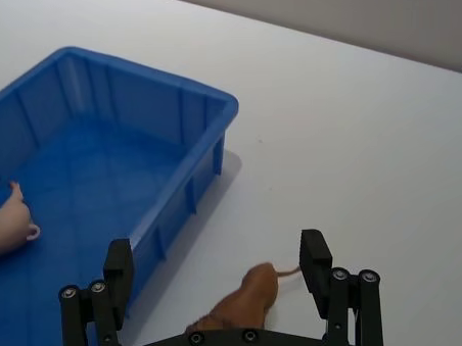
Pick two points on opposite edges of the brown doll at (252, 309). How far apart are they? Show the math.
True span ≈ 2.4 cm
Edge pixels: (234, 290), (264, 322)
Apparent span = sqrt((264 - 234)^2 + (322 - 290)^2) = 44 px
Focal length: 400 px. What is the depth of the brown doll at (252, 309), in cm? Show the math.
Depth = focal length * true span / apparent span = 400 * 2.4 / 44 = 21.8 cm
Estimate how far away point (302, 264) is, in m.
0.166
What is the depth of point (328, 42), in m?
0.515
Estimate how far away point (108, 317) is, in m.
0.135
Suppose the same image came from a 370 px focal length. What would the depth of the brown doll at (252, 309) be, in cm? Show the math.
Depth = focal length * true span / apparent span = 370 * 2.4 / 44 = 20.2 cm
